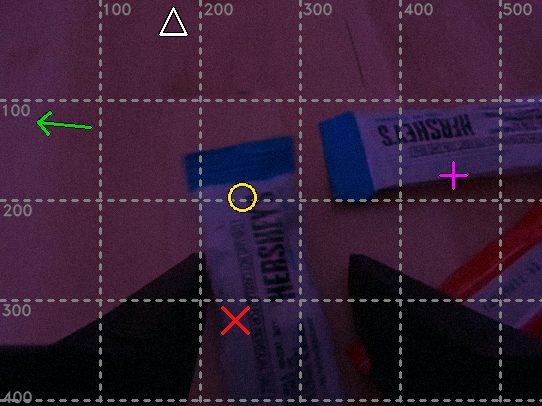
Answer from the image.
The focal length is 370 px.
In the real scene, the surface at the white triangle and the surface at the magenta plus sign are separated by 124 mm, point to point.
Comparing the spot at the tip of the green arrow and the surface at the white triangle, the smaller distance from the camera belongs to the spot at the tip of the green arrow.
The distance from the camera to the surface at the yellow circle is 102 mm.
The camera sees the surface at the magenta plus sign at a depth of 116 mm.
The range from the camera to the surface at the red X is 92 mm.
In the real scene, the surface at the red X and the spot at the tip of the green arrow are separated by 103 mm, point to point.
